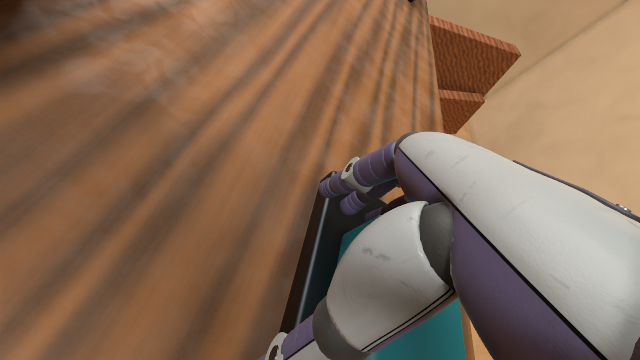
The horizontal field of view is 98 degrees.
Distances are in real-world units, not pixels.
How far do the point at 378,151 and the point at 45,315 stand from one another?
0.184 m

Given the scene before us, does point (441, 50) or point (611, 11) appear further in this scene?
point (611, 11)

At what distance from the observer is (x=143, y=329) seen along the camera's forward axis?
0.509 ft

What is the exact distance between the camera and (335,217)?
0.239m

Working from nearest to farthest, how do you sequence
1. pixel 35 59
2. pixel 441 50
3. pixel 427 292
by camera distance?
pixel 427 292 → pixel 35 59 → pixel 441 50

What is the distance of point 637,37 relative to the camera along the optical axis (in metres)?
2.024

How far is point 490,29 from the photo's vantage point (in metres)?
2.568

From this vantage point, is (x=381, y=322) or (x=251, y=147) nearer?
(x=381, y=322)

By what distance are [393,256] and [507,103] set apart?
3.324 meters

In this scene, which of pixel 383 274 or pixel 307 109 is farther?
pixel 307 109

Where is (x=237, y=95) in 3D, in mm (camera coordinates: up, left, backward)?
(83, 81, -278)

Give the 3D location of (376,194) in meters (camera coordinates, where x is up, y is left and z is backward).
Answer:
(-0.010, -0.041, -0.204)

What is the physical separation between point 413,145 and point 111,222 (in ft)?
0.582

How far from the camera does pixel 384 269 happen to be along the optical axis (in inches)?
3.16

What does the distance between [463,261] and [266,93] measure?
278 mm

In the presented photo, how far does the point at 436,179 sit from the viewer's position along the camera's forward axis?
0.289 feet

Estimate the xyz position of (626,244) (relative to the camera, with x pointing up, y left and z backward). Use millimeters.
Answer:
(-11, -52, -48)

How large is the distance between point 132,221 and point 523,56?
11.306ft

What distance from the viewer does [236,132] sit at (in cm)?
25.6

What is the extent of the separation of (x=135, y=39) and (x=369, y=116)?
11.07 inches

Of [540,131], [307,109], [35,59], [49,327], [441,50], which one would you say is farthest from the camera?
[540,131]

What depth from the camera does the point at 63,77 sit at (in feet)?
0.638

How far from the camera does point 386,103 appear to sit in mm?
452
